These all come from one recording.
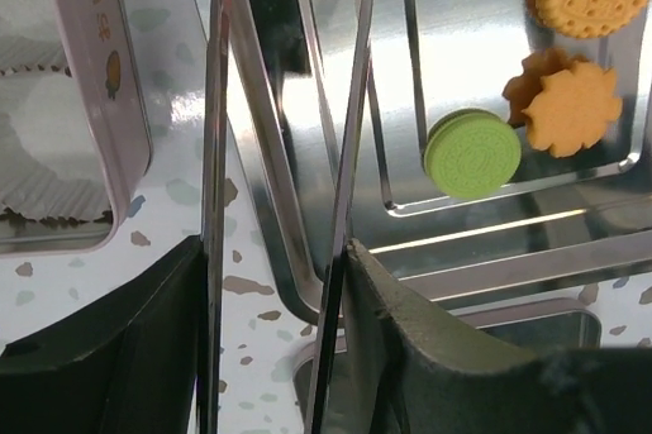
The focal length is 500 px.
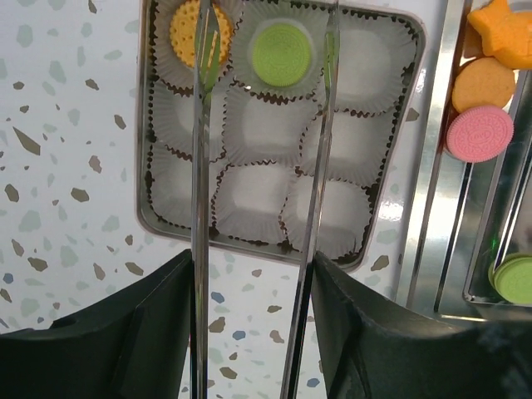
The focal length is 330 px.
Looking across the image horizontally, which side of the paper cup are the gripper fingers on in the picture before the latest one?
right
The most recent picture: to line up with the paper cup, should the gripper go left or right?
right
